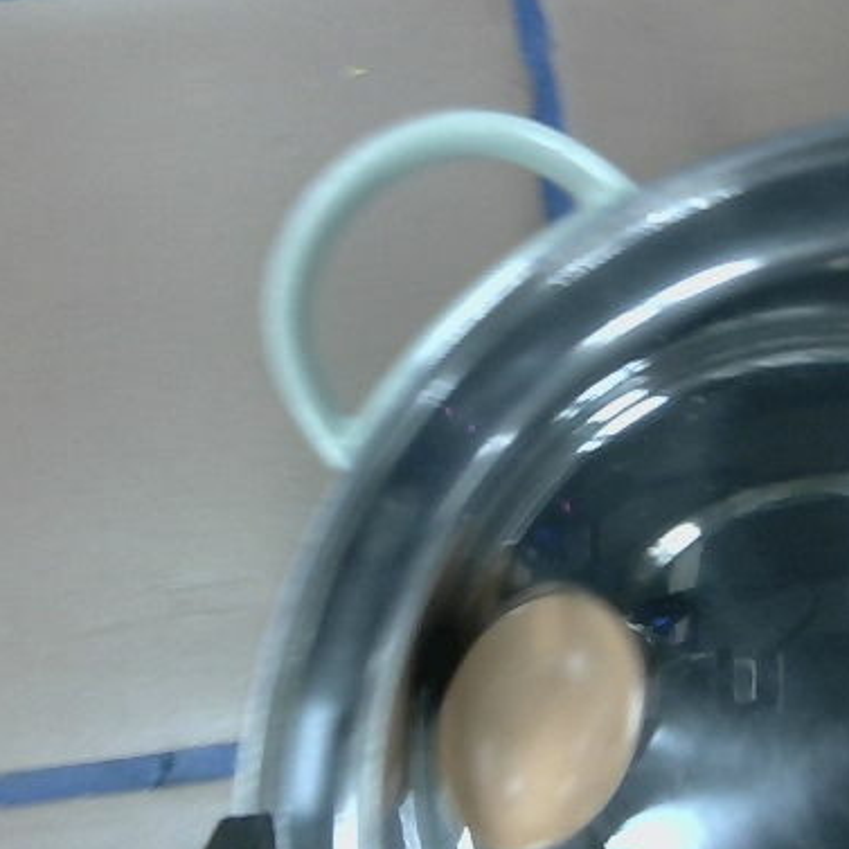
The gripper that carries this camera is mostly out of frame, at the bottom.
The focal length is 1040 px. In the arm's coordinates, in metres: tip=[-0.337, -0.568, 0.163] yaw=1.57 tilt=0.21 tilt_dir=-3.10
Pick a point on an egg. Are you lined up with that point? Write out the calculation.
Egg: pixel (541, 708)
Where the gripper would land: (567, 746)
Gap right in the picture ≈ -0.005 m
Gap up in the picture ≈ 0.009 m
Picture right, in the arm's axes = (cos(yaw), sin(yaw)) = (cos(1.57), sin(1.57)) = (0.001, 1.000)
Picture up, in the arm's axes = (-sin(yaw), cos(yaw)) = (-1.000, 0.001)
Move = gap right × picture right + gap up × picture up = -0.005 × (0.001, 1.000) + 0.009 × (-1.000, 0.001) = (-0.009, -0.005) m
New position = tip + move = (-0.337, -0.568) + (-0.009, -0.005) = (-0.346, -0.573) m
Distance to move = √((-0.009)² + (-0.005)²) = 0.010 m
Lined up (within 0.02 m)? 0.010 < 0.02, so yes
